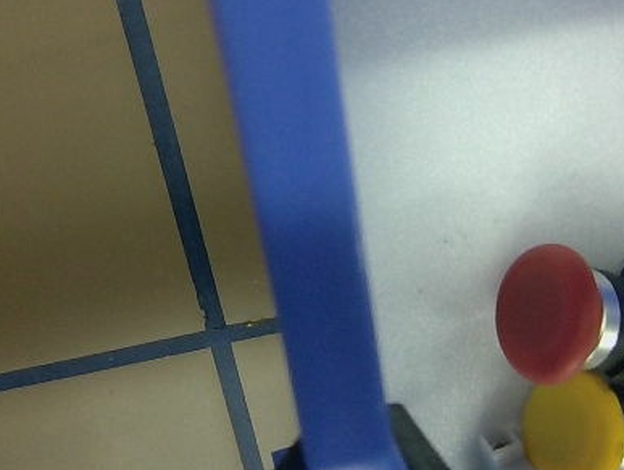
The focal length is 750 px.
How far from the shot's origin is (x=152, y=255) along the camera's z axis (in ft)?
1.15

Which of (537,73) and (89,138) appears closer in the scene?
(537,73)

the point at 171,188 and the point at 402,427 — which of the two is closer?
the point at 402,427

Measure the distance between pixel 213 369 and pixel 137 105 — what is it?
0.14 metres

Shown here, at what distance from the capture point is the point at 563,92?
0.722 ft

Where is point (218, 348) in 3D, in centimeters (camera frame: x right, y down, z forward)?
(-4.6, 5.6, 37.6)

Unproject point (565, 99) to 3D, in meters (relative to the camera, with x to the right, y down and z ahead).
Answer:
(0.076, -0.040, 0.221)

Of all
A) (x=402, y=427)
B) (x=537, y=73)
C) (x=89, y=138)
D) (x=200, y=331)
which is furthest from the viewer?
(x=200, y=331)

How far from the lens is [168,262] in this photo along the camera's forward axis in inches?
13.88

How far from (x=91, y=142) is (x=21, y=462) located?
178 millimetres

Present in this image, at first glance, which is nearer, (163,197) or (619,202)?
(619,202)

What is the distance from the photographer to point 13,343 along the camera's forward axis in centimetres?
36.1

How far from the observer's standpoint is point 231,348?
0.38 m

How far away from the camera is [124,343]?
14.50 inches

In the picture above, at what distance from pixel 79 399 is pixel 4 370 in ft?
0.13

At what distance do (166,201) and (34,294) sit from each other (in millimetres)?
78

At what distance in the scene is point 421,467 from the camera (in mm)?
125

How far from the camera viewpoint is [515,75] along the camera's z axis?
216 mm

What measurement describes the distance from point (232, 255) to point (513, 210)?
0.16 meters

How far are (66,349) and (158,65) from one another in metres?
0.15

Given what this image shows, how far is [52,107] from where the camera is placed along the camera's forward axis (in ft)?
1.03

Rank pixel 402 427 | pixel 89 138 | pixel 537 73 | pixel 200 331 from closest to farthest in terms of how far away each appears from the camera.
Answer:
1. pixel 402 427
2. pixel 537 73
3. pixel 89 138
4. pixel 200 331

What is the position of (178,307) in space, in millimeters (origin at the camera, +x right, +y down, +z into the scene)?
(-65, 35, 363)
